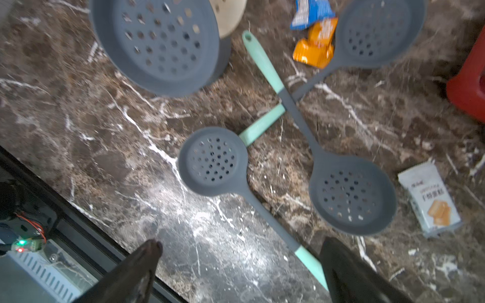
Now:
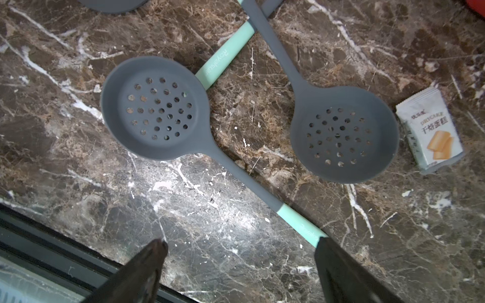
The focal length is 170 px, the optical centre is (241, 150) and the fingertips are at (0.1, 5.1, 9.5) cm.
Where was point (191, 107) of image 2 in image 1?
[234, 159]
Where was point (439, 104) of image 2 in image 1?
[435, 177]
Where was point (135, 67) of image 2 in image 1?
[202, 133]
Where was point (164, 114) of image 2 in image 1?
[215, 162]
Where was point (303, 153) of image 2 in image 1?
[318, 205]
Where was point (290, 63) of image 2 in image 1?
[310, 134]
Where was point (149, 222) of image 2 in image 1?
[188, 245]
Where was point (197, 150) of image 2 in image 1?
[234, 191]
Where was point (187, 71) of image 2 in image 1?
[235, 135]
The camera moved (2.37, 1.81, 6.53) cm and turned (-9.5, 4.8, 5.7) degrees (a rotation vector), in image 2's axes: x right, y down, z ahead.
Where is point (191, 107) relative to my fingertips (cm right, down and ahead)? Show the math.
Same point in image 1: (234, 159)
Lens distortion: small
With the camera's turn undone = (234, 159) rotated by (9.5, -4.8, -5.7) degrees = (219, 132)
Disparity in x = 219 - 191 = 28 px
Pixels from centre = 219 - 241 = -22 px
Depth = (focal length × move right - pixels from centre × move ahead) / disparity = (170 × 2.37 - (-22) × 6.53) / 28 = (402.9 - (-143.66)) / 28 = 546.56 / 28 = 19.5 cm
Right of the camera ≈ -5.8 cm
Down from the camera ≈ -4.6 cm
Offset = (right, down, depth) - fingertips = (-5.8, -4.6, 19.5) - (0.1, 5.1, 9.5) = (-5.9, -9.7, 10.0) cm
Between the fingers? no
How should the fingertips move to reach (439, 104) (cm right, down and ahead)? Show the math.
Same point in image 1: (435, 177)
Lens distortion: small
With the camera's turn undone = (435, 177) rotated by (9.5, -4.8, -5.7) degrees = (405, 131)
Disparity in x = 405 - 439 = -34 px
Pixels from centre = 405 - 241 = 164 px
Depth = (focal length × move right - pixels from centre × move ahead) / disparity = (170 × 2.37 - 164 × 6.53) / (-34) = (402.9 - 1070.92) / (-34) = -668.02 / (-34) = 19.6 cm
Right of the camera ≈ 22.9 cm
Down from the camera ≈ -5.0 cm
Offset = (right, down, depth) - fingertips = (22.9, -5.0, 19.6) - (0.1, 5.1, 9.5) = (22.8, -10.1, 10.1) cm
Between the fingers? no
